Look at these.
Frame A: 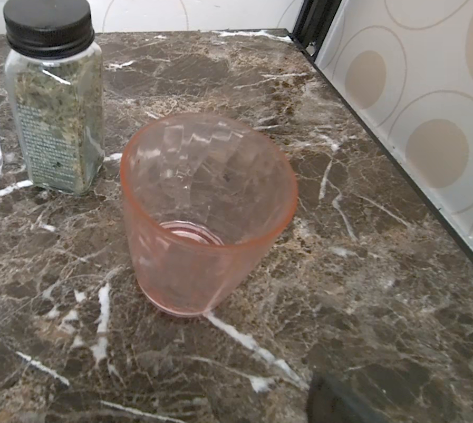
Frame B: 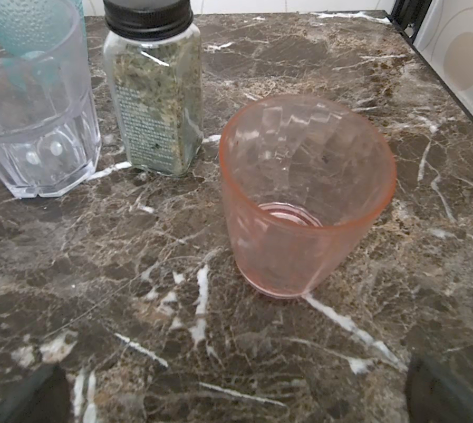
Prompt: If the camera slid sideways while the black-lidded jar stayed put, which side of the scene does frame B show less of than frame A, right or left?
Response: right

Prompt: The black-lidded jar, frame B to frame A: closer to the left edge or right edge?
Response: left edge

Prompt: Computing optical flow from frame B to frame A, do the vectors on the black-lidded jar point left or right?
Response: left

